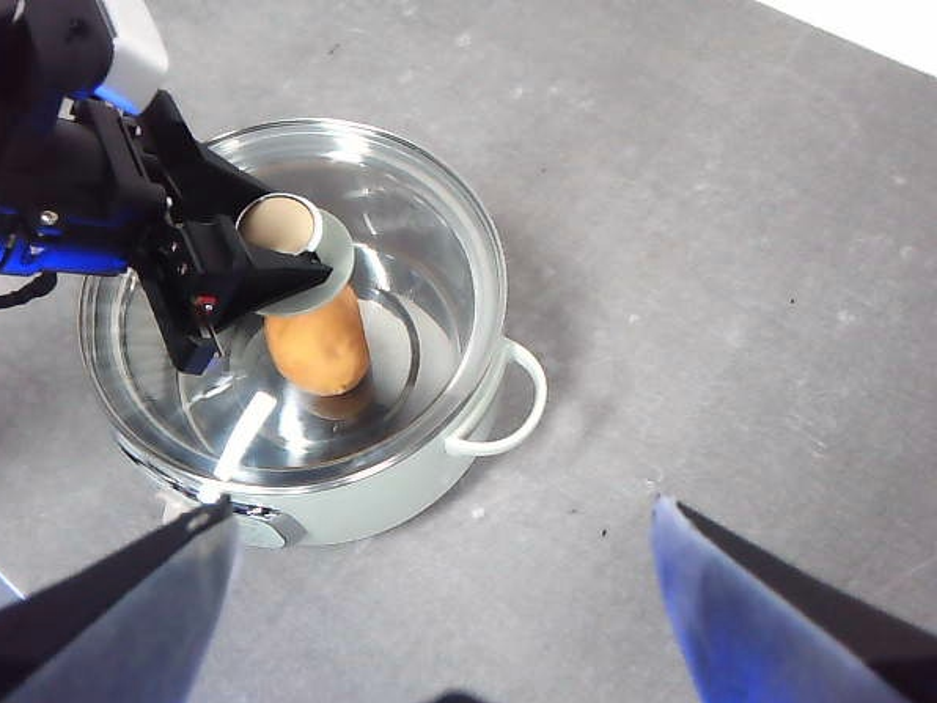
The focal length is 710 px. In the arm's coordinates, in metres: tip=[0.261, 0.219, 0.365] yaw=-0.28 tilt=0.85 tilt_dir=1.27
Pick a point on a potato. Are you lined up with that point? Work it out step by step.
Potato: pixel (321, 351)
Going straight down, the gripper lands at: (427, 673)
Gap right in the picture ~ -0.069 m
Gap up in the picture ~ 0.170 m
Picture right, in the arm's axes = (cos(yaw), sin(yaw)) = (cos(-0.28), sin(-0.28)) = (0.961, -0.276)
Picture up, in the arm's axes = (-sin(yaw), cos(yaw)) = (0.276, 0.961)
Move = gap right * picture right + gap up * picture up = -0.069 * (0.961, -0.276) + 0.170 * (0.276, 0.961) = (-0.019, 0.182) m
Target = tip + move = (0.261, 0.219) + (-0.019, 0.182) = (0.242, 0.401) m
Length of the move = sqrt((-0.019)**2 + 0.182**2) = 0.183 m
Lined up (within 0.02 m)? 0.183 >= 0.02, so no
